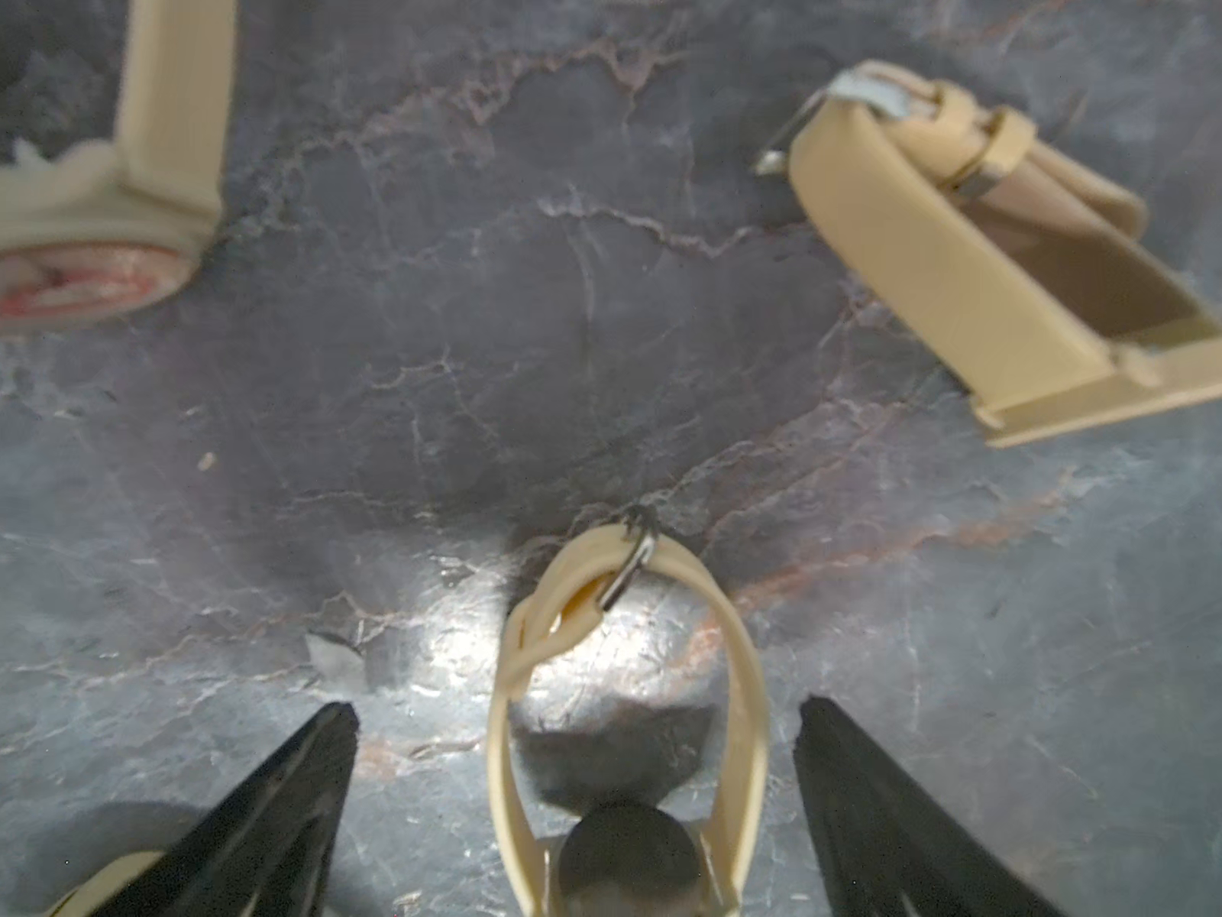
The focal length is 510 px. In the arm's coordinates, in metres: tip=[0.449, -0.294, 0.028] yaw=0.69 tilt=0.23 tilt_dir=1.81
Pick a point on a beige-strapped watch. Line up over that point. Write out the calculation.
Beige-strapped watch: pixel (591, 571)
Going straight down, the gripper lands at: (569, 685)
Gap right in the picture: about 0.003 m
Gap up in the picture: about 0.034 m
Picture right, in the arm's axes = (cos(yaw), sin(yaw)) = (cos(0.69), sin(0.69)) = (0.771, 0.637)
Picture up, in the arm's axes = (-sin(yaw), cos(yaw)) = (-0.637, 0.771)
Move = gap right * picture right + gap up * picture up = 0.003 * (0.771, 0.637) + 0.034 * (-0.637, 0.771) = (-0.019, 0.028) m
Target = tip + move = (0.449, -0.294) + (-0.019, 0.028) = (0.430, -0.266) m
Length of the move = sqrt((-0.019)^2 + 0.028^2) = 0.034 m
Already lined up (within 0.02 m)? 0.034 >= 0.02, so no
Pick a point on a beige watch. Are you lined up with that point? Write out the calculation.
Beige watch: pixel (30, 246)
Going straight down, the gripper lands at: (569, 685)
Gap right in the picture: about -0.059 m
Gap up in the picture: about 0.080 m
Picture right, in the arm's axes = (cos(yaw), sin(yaw)) = (cos(0.69), sin(0.69)) = (0.771, 0.637)
Picture up, in the arm's axes = (-sin(yaw), cos(yaw)) = (-0.637, 0.771)
Move = gap right * picture right + gap up * picture up = -0.059 * (0.771, 0.637) + 0.080 * (-0.637, 0.771) = (-0.096, 0.024) m
Target = tip + move = (0.449, -0.294) + (-0.096, 0.024) = (0.353, -0.270) m
Length of the move = sqrt((-0.096)^2 + 0.024^2) = 0.099 m
Lined up (within 0.02 m)? 0.099 >= 0.02, so no
